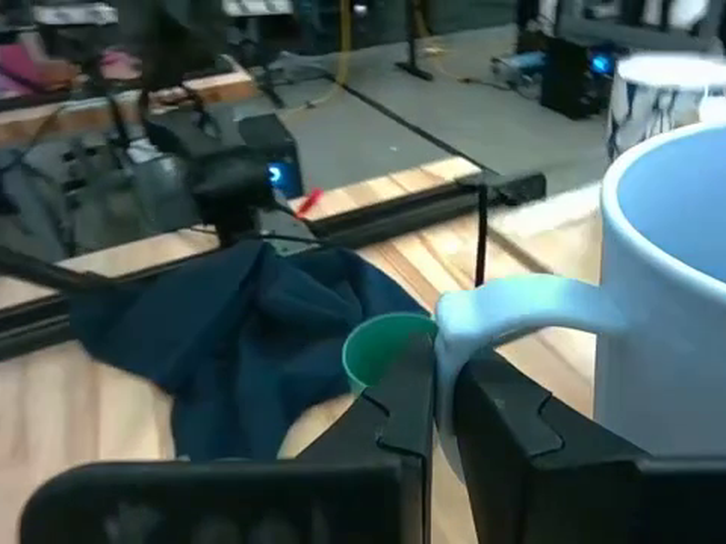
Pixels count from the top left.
[request] Is the surface at x=551, y=410 farther from the camera than the surface at x=575, y=395, or is it the other way around?
[reply] The surface at x=575, y=395
[request] From the viewpoint of this shot, is the surface at x=415, y=299 under 1000 mm away? True or false?
[reply] True
[request] Taking 200 mm as the threshold, is the surface at x=522, y=411 beyond it from the camera? True or false?
[reply] False
[request] From the camera, how far is the surface at x=496, y=124?
[reply] 3300 mm
[request] Depth of the surface at x=487, y=328 from the viewer?
[reply] 87 mm
